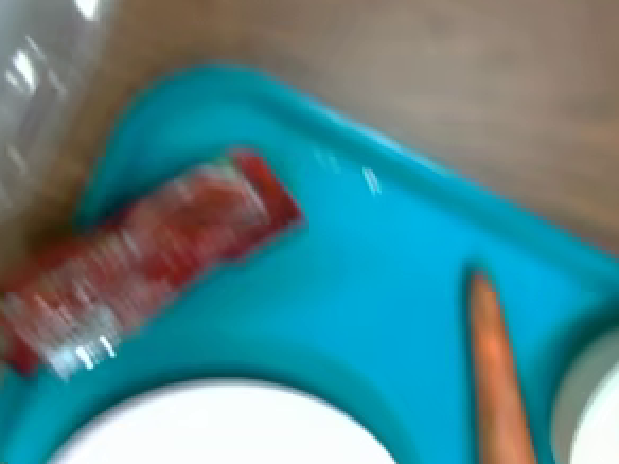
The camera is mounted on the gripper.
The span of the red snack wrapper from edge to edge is 4.4 cm.
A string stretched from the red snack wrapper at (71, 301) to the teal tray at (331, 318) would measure 11.4 cm.
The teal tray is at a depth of 31.9 cm.
